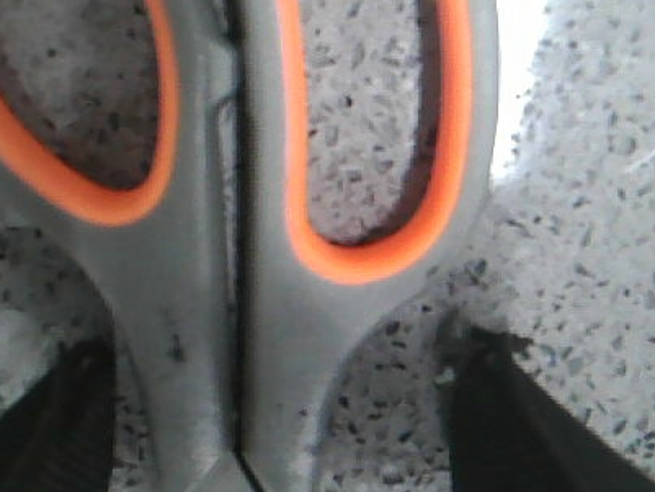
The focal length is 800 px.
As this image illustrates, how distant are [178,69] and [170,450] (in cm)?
5.5

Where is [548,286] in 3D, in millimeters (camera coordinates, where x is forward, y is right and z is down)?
(124, 33, 6)

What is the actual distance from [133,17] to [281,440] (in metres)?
0.064

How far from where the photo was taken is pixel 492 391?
10.3cm

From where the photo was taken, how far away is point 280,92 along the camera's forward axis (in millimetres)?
104

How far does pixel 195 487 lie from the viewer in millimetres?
122

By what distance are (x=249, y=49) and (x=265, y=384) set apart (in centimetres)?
4.7

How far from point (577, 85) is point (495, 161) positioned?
1.5 centimetres

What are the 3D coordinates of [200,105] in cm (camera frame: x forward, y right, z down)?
(10.4, -1.7, -1.8)

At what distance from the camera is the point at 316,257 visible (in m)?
0.110

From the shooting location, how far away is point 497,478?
102 mm

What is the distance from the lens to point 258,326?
11.3 cm

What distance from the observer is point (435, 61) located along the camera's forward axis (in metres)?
0.114

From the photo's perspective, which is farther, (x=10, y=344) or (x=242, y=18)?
(x=10, y=344)

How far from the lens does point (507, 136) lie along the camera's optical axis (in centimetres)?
11.7

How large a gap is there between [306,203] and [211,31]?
0.087 feet

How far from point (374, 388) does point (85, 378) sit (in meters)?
0.047

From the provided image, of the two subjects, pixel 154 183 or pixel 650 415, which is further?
pixel 650 415

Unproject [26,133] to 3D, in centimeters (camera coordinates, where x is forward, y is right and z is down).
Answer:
(10.8, -4.1, -1.5)

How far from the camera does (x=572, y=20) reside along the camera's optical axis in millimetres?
113

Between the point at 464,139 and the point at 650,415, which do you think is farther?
the point at 650,415
